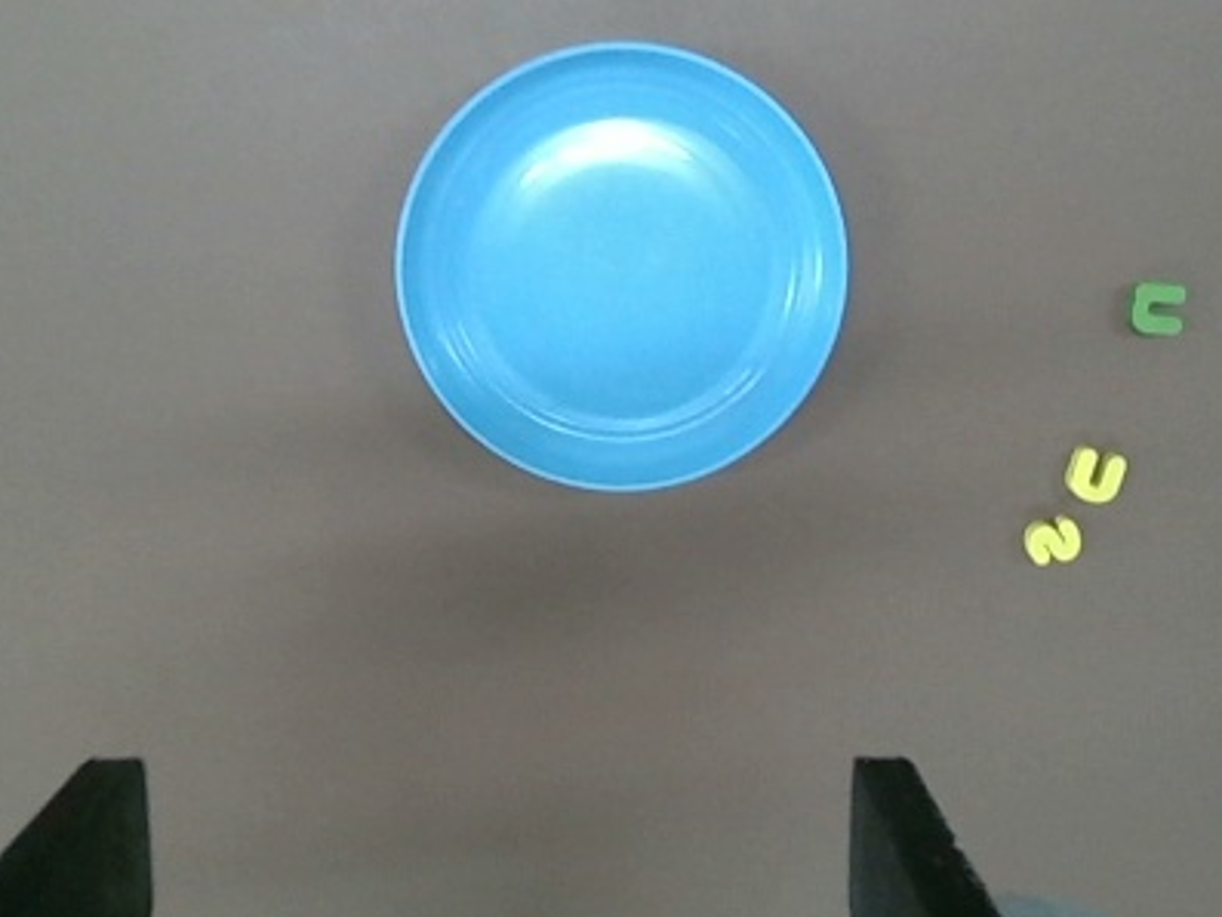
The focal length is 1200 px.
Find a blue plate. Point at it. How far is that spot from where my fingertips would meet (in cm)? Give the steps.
Where the fingertips would meet: at (504, 784), depth ~ 16.4 cm
Blue plate: at (620, 229), depth ~ 53.8 cm
Ahead = object depth - fingertip depth = 53.8 - 16.4 = 37.4 cm
Right of the fingertips ~ 2.9 cm
Down from the fingertips ~ -10.9 cm
Distance = sqrt(ahead**2 + right**2 + down**2) = sqrt(37.4**2 + 2.9**2 + (-10.9)**2) = 39.1 cm
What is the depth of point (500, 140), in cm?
52.7
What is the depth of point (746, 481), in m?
0.564
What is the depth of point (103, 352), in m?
0.554
